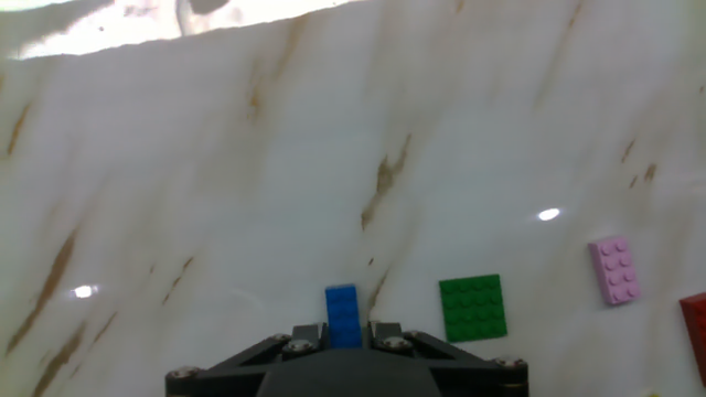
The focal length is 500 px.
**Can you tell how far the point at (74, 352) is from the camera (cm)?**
25.6 centimetres.

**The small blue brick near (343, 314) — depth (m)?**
0.253 metres.

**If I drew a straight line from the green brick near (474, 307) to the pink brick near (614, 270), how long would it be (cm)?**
7.5 centimetres.

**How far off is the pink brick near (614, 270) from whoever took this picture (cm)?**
26.0 centimetres.

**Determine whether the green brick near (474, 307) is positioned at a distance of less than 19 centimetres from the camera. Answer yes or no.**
No.

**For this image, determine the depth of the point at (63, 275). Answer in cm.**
25.7 centimetres.

